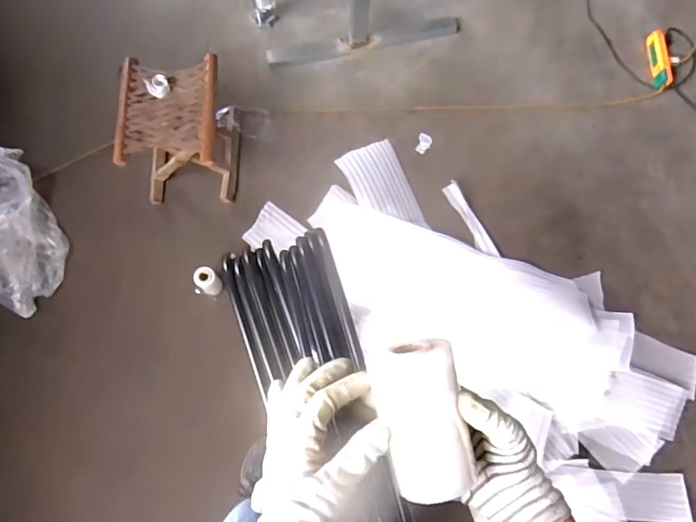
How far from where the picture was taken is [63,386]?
4.483 ft

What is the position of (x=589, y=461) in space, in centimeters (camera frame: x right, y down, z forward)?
(60.1, 49.8, 125.1)

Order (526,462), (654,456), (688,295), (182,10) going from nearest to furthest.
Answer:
(526,462)
(654,456)
(688,295)
(182,10)

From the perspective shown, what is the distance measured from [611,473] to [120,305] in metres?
1.378

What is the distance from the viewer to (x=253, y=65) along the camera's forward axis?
1533 mm

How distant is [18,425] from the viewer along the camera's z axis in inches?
51.48

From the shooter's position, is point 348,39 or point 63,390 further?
point 348,39

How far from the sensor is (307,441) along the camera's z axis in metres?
0.347

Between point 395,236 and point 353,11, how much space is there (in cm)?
65.2

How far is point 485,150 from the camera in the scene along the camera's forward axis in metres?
1.442

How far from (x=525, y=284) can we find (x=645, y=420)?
44.5 centimetres

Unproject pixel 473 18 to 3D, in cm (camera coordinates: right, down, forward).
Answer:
(41.2, -79.3, 163.0)

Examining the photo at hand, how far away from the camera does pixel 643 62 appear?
1.628 meters

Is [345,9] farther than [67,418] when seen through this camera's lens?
Yes

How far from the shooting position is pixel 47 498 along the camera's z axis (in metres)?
1.302

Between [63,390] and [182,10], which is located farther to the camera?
[182,10]

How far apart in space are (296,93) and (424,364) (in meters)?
1.288

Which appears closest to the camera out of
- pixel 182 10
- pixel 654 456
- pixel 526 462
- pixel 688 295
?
pixel 526 462

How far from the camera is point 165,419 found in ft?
4.660

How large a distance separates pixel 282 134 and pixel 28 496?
3.887 feet

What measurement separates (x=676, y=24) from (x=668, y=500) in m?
1.471

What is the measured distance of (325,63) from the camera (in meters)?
1.524

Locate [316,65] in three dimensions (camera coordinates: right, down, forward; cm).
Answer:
(-9.8, -59.7, 151.7)
